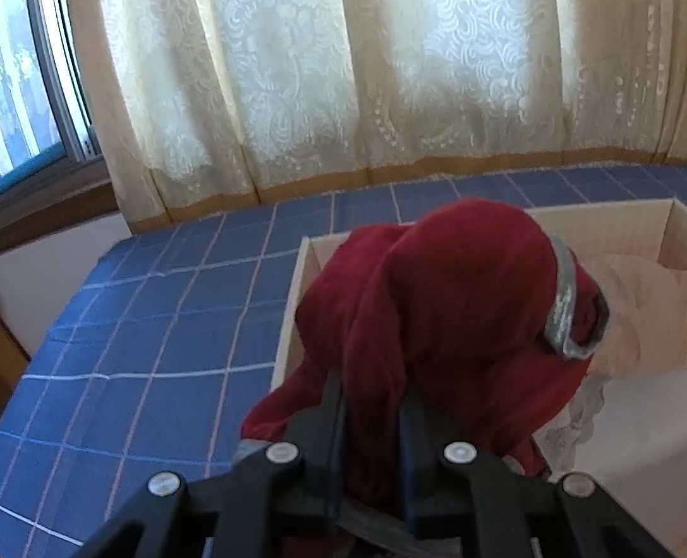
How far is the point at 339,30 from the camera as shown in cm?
42.8

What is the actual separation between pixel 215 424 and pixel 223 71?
0.446 metres

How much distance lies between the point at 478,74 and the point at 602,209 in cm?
28.4

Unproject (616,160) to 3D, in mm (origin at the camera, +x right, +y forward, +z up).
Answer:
(459, 515, 204)

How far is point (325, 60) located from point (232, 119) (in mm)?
159

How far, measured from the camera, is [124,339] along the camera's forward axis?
40.5 cm

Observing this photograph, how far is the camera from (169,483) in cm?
6.8

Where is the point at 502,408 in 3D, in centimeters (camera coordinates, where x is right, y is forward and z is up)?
(4.8, 10.6, -4.0)

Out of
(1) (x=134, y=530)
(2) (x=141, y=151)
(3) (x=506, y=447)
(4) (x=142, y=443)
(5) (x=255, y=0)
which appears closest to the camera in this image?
(1) (x=134, y=530)

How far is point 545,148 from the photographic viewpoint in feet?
1.695

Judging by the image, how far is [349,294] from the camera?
125 mm

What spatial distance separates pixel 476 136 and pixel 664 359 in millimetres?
420

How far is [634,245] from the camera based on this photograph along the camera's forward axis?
11.90 inches

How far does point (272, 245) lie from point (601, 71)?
21.25 inches

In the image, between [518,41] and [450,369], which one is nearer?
[450,369]

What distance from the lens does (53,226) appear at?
2.247 ft

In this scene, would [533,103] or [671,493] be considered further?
[533,103]

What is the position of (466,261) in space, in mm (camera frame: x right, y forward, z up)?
(38, 116, 6)

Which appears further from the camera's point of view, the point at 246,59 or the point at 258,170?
the point at 258,170

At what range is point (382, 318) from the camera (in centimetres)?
11.4

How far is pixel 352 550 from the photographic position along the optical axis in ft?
0.315

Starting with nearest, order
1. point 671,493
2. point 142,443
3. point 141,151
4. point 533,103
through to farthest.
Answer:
point 671,493 < point 142,443 < point 533,103 < point 141,151

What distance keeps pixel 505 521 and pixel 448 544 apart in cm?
4.1
